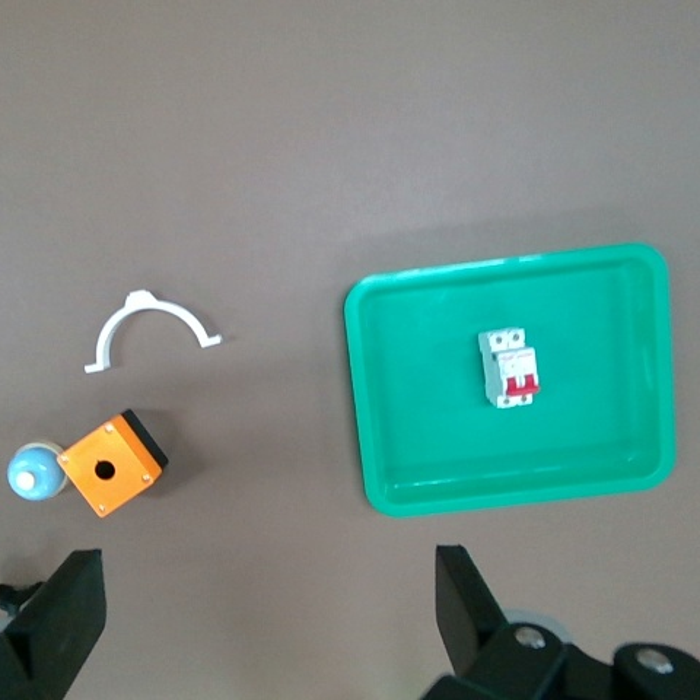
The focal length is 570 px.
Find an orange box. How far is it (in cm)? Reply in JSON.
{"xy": [117, 463], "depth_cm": 57.5}
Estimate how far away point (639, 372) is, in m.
0.598
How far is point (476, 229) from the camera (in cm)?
59.0
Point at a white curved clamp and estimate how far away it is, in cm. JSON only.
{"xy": [139, 299], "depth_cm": 60.1}
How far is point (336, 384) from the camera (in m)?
0.620
